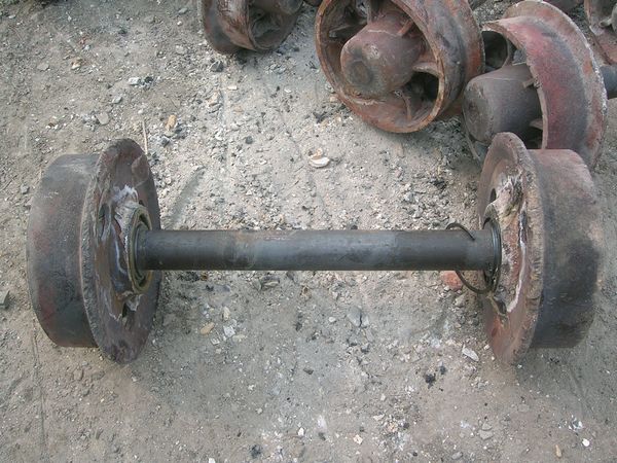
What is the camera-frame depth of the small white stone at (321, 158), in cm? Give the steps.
Edges: (309, 163), (324, 151)
True size parallel to the image plane ~ 4.0 cm
Size in pixels = sqrt((324 - 309)**2 + (163 - 151)**2) = 19 px
Focal length ~ 620 px
Depth = focal length * true size / size in pixels = 620 * 4.0 / 19 = 130.5 cm
